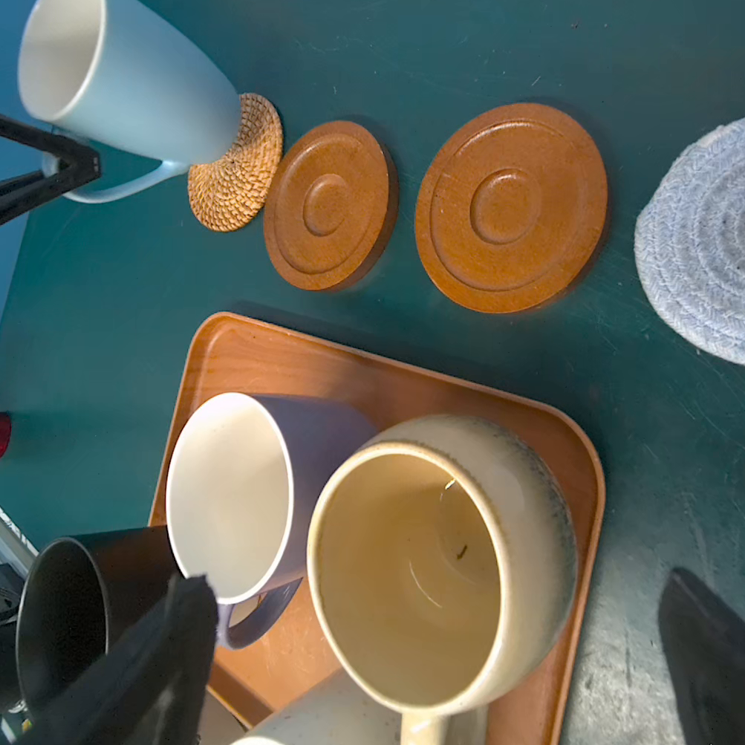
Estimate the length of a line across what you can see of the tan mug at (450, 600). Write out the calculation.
Real span ≈ 9.9 cm
Endpoints: (338, 658), (574, 537)
Span in pixels = sqrt((574 - 338)^2 + (658 - 537)^2) = 265 px
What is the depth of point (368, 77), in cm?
34.6
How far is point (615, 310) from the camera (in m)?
0.245
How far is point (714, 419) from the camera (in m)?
0.219
